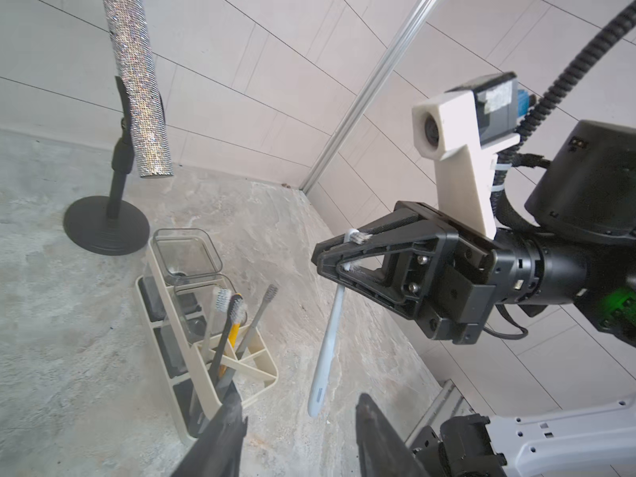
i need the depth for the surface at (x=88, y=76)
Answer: 17.5 inches.
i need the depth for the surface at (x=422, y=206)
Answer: 9.0 inches.
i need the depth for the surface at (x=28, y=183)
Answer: 14.6 inches.
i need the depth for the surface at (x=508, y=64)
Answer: 25.2 inches.
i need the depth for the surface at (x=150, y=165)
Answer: 11.9 inches.
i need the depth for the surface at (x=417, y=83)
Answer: 29.5 inches.
